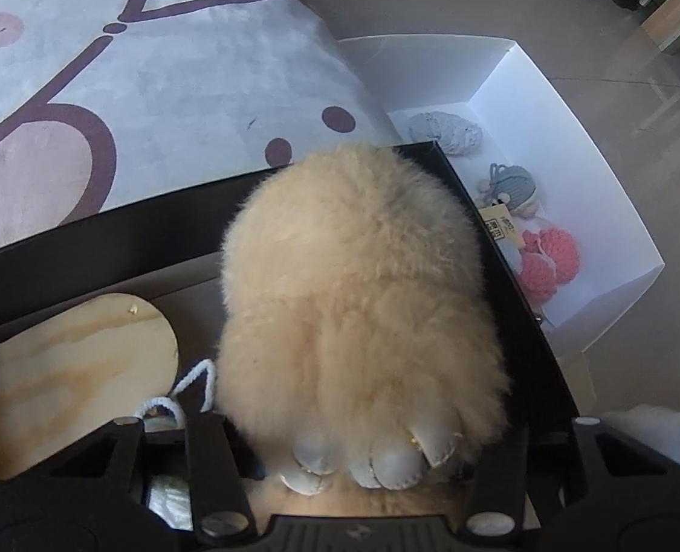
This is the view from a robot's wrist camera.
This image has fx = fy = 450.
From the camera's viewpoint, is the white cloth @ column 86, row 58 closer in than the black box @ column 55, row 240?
No.
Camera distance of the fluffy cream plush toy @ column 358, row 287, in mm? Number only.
100
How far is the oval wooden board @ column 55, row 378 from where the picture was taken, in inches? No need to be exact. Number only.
5
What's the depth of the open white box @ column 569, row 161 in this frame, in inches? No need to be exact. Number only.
18
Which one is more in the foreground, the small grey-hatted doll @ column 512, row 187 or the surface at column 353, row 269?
surface at column 353, row 269
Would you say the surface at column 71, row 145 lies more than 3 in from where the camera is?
Yes.
